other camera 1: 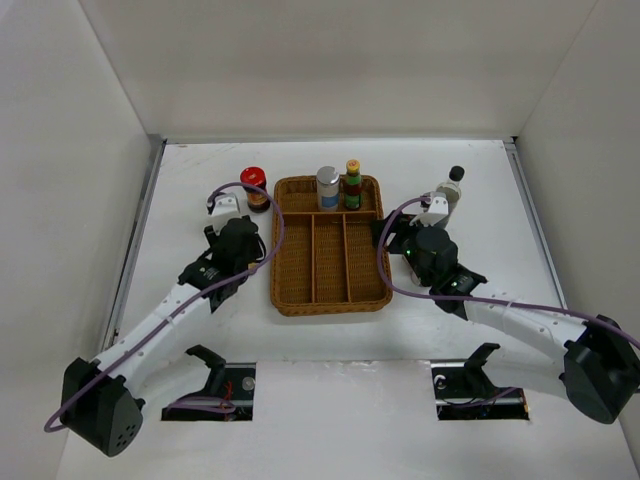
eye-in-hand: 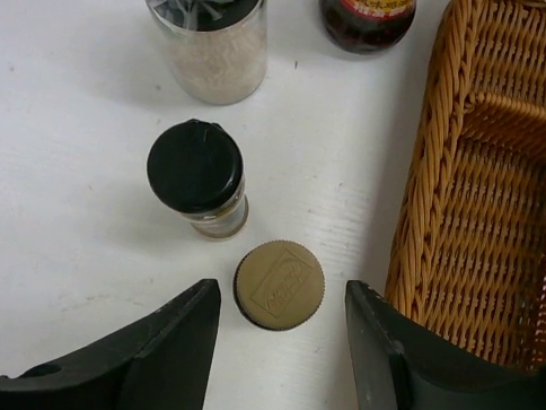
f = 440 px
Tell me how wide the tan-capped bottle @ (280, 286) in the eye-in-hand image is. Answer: 2.7 centimetres or so.
